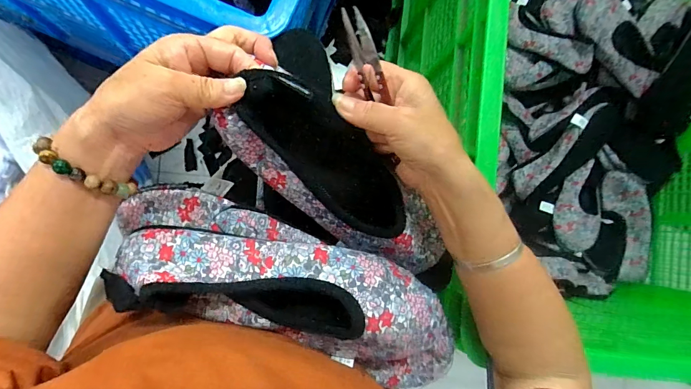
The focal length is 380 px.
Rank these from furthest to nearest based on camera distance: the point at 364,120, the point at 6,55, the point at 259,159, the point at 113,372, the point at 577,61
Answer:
the point at 577,61 > the point at 6,55 > the point at 259,159 > the point at 364,120 > the point at 113,372

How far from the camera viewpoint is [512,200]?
0.913 metres

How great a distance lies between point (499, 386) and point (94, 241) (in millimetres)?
356

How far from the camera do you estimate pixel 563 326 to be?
30.9cm

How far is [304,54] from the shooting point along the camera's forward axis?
0.379 meters

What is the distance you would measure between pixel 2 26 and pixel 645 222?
1.338 meters

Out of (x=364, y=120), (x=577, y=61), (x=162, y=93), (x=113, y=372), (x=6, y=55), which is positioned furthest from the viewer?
(x=577, y=61)

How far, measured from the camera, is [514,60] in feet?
2.798

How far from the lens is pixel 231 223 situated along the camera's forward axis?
1.086 feet

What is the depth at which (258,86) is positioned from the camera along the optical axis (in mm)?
265

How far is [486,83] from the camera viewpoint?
40.4 cm

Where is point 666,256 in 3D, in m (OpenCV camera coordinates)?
(0.766, 0.148, 0.901)

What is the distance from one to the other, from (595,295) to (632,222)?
206mm

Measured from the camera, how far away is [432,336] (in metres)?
0.313

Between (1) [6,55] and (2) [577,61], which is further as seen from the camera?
(2) [577,61]

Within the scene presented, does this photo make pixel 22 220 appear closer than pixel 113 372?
No

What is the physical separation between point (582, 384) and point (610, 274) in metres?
0.804

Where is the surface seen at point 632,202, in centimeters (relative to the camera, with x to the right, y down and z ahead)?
(67.4, 2.0, 88.8)

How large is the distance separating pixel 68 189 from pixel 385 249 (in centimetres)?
24.8

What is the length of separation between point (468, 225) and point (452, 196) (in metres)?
0.027

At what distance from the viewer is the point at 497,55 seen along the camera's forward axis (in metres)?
0.406

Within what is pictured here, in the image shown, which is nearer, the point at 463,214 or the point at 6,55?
the point at 463,214

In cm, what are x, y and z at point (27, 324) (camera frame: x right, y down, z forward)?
(-22.7, 9.3, 27.0)
